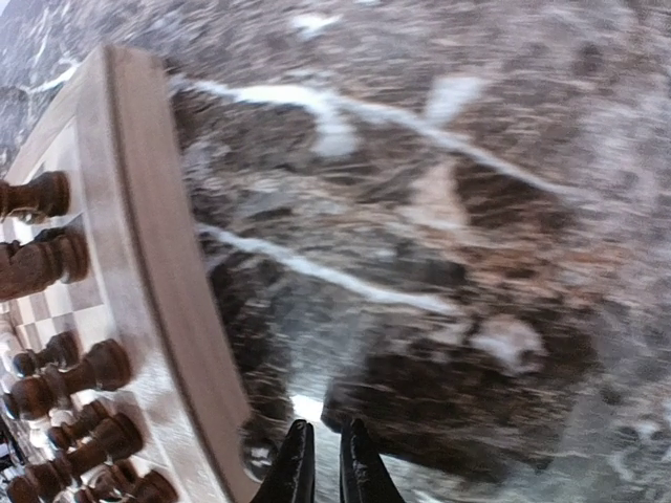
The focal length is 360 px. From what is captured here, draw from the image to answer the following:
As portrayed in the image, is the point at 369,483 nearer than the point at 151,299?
Yes

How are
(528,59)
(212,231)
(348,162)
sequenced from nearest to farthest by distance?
(528,59) < (348,162) < (212,231)

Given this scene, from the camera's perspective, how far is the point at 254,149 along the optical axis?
0.09m

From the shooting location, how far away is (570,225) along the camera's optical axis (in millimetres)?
63

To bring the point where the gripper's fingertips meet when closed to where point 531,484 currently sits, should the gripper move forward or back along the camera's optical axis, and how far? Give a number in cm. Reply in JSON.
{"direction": "back", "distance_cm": 2.0}

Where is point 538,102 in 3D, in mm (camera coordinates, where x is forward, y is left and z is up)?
(62, -44, 31)

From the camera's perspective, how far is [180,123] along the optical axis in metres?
0.10

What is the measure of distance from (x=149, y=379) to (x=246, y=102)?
0.09 metres

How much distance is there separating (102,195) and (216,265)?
0.138ft

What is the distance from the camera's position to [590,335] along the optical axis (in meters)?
0.06

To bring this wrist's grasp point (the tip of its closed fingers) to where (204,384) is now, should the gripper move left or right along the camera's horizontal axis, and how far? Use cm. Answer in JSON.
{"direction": "left", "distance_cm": 3.7}

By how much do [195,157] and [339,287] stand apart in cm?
6.0

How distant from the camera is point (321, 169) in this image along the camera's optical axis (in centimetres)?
8.6

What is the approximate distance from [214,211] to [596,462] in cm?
13.0

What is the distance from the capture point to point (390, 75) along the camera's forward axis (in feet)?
0.24

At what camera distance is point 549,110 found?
0.200 feet

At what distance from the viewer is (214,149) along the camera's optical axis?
0.10 m

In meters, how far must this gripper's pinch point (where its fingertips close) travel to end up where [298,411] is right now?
0.01

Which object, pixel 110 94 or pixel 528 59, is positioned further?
pixel 110 94

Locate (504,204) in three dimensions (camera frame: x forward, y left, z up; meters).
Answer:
(0.069, -0.038, 0.010)

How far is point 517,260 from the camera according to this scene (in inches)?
2.74

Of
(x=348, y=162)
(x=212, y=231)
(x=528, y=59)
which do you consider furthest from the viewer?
(x=212, y=231)

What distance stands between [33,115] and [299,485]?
0.25m

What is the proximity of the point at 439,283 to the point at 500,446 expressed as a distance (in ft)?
0.16

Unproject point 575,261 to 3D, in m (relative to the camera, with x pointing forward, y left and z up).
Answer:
(0.064, -0.053, -0.002)

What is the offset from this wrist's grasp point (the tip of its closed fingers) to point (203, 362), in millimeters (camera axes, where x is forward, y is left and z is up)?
(9, 38, 18)
